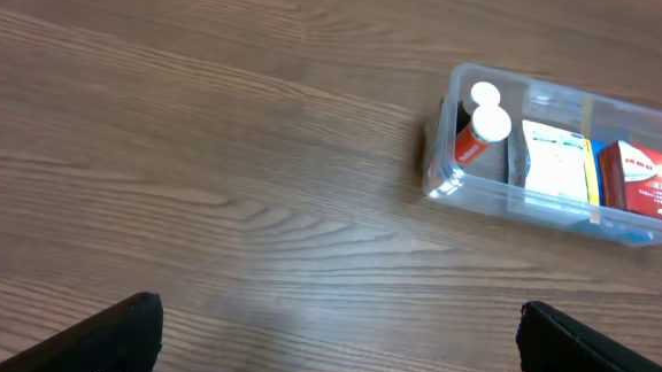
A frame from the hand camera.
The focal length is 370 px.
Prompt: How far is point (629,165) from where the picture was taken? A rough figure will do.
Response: 40 cm

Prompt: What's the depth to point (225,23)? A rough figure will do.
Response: 48 cm

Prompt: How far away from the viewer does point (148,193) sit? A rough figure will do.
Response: 40 cm

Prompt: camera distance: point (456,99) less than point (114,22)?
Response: yes

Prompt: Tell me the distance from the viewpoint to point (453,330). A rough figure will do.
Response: 39 cm

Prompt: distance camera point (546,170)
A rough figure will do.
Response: 42 cm

